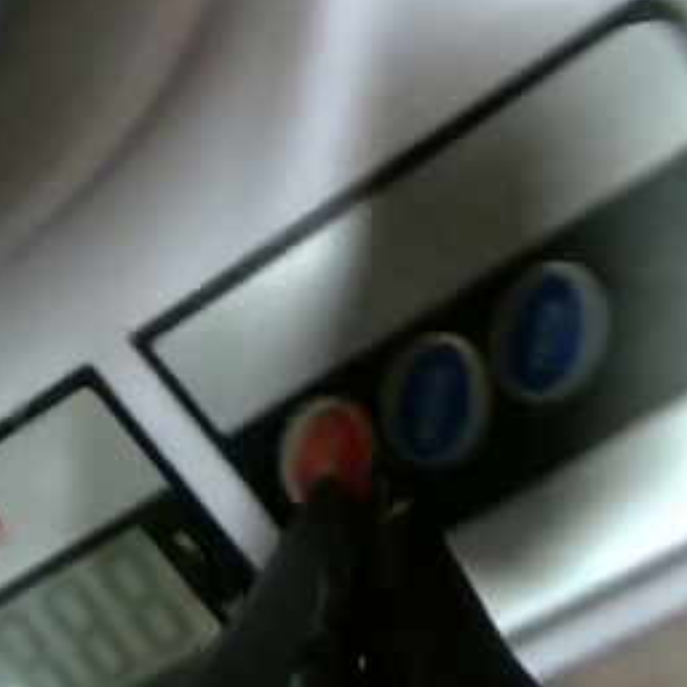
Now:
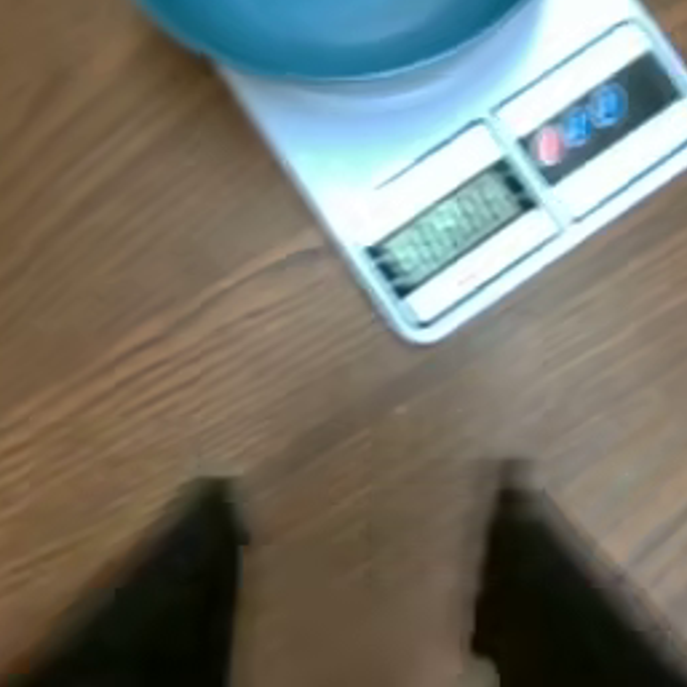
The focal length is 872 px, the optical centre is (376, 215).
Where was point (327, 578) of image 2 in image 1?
out of view
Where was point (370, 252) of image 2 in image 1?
out of view
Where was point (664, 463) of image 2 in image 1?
out of view
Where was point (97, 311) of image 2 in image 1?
out of view
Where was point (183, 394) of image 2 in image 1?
out of view
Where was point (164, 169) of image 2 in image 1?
out of view
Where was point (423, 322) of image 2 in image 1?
out of view
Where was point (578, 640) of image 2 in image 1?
on the gripper
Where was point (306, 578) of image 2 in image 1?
out of view
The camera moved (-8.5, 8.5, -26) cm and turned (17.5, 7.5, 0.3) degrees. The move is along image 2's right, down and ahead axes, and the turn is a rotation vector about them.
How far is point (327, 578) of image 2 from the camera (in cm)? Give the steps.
In image 1: out of view, so can't triangulate
Depth by eye ≈ 34.1 cm
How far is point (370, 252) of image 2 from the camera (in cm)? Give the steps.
In image 1: out of view, so can't triangulate
Depth by eye ≈ 34.3 cm
